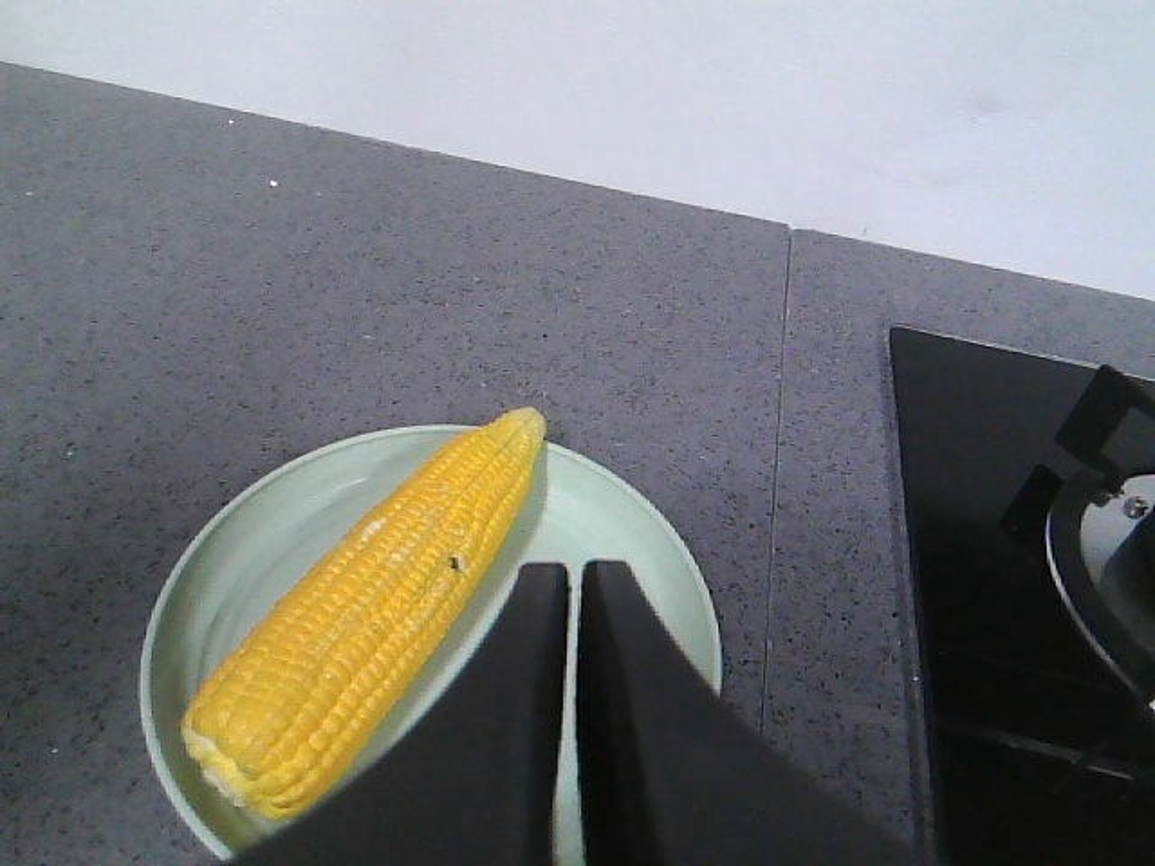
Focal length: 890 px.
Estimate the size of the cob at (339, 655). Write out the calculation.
Real size ≈ 17.4 cm
Endpoints: (219, 788), (544, 430)
Apparent size = √((544 - 219)² + (788 - 430)²) = 484 px
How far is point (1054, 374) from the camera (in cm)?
50.5
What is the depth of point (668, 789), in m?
0.069
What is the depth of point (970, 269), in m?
0.587
